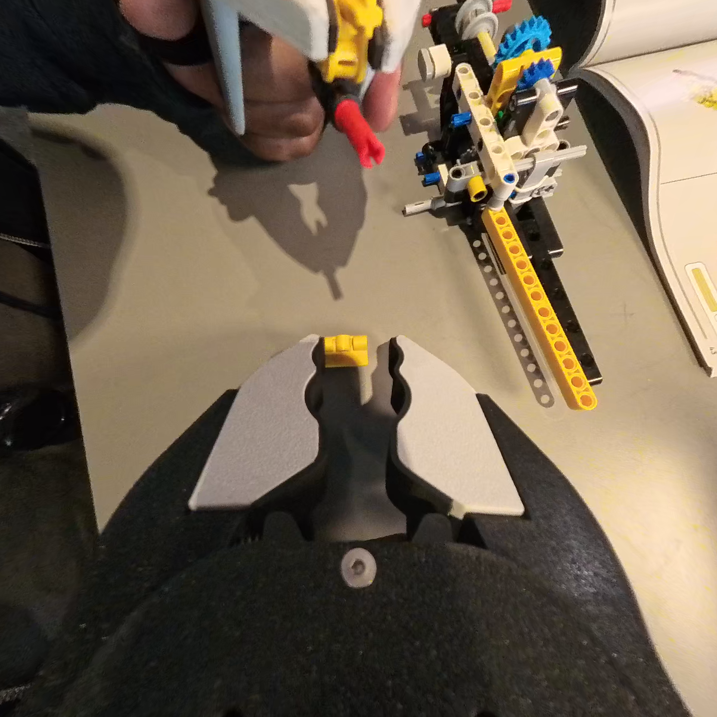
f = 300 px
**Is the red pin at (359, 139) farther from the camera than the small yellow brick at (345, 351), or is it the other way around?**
The small yellow brick.

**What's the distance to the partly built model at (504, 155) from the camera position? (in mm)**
About 131 mm.

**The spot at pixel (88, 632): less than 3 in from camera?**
Yes.

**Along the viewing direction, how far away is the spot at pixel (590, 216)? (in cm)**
About 16.6 cm.

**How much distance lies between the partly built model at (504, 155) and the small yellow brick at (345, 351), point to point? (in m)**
About 0.111 m.

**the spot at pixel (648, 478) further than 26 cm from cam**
No.

